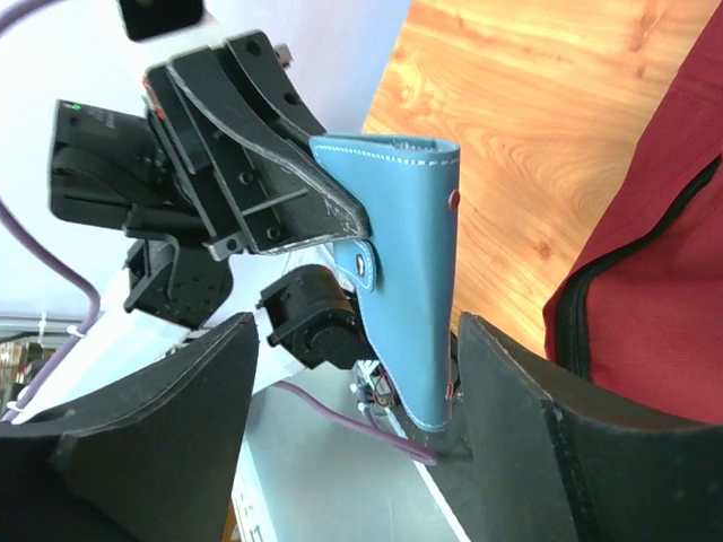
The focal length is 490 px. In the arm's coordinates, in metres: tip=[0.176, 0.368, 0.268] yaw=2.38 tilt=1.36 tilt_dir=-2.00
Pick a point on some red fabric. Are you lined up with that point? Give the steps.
Red fabric: at (715, 307)
Going straight down, the gripper lands at: (429, 336)
Gap right in the image ≈ 0.030 m
Gap up in the image ≈ 0.022 m
Image right, in the arm's axes = (cos(yaw), sin(yaw)) = (cos(2.38), sin(2.38)) = (-0.724, 0.690)
Image up, in the arm's axes = (-sin(yaw), cos(yaw)) = (-0.690, -0.724)
Move = gap right * image right + gap up * image up = 0.030 * (-0.724, 0.690) + 0.022 * (-0.690, -0.724) = (-0.037, 0.005) m
Goal = tip + move = (0.176, 0.368) + (-0.037, 0.005) = (0.139, 0.373) m
Distance to move = sqrt((-0.037)^2 + 0.005^2) = 0.037 m
Lined up (within 0.02 m)? 0.037 >= 0.02, so no
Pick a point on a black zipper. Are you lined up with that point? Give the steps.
Black zipper: at (572, 352)
Going straight down, the gripper lands at: (429, 336)
Gap right in the image ≈ -0.046 m, after correcting for the viewing angle (in raw pixels, the point is right of the landing spot)
Gap up in the image ≈ 0.010 m, after correcting for the viewing angle (in raw pixels, the point is below the landing spot)
Image right, in the arm's axes = (cos(yaw), sin(yaw)) = (cos(2.38), sin(2.38)) = (-0.724, 0.690)
Image up, in the arm's axes = (-sin(yaw), cos(yaw)) = (-0.690, -0.724)
Move = gap right * image right + gap up * image up = -0.046 * (-0.724, 0.690) + 0.010 * (-0.690, -0.724) = (0.026, -0.039) m
Goal = tip + move = (0.176, 0.368) + (0.026, -0.039) = (0.202, 0.329) m
Distance to move = sqrt(0.026^2 + (-0.039)^2) = 0.047 m
Lined up (within 0.02 m)? 0.047 >= 0.02, so no
